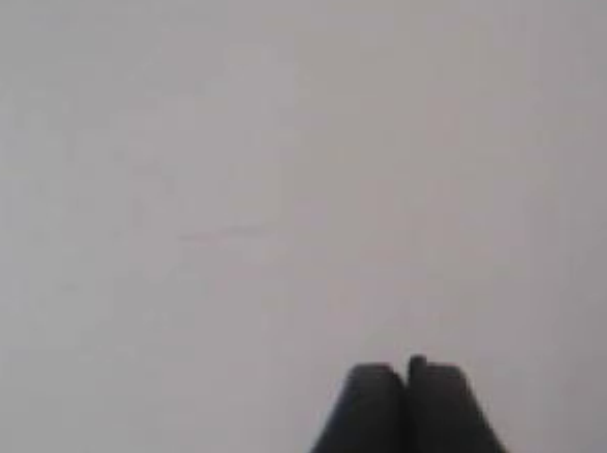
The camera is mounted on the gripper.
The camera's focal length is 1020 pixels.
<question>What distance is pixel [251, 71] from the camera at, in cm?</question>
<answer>31.5cm.</answer>
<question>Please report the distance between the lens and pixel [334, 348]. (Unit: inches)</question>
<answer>9.9in.</answer>
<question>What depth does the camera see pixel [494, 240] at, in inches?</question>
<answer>10.5in.</answer>
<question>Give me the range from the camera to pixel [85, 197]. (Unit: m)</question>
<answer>0.288m.</answer>
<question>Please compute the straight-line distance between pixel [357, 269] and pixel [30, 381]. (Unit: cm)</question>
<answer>8.3cm.</answer>
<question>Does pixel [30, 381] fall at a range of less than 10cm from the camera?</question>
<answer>No.</answer>
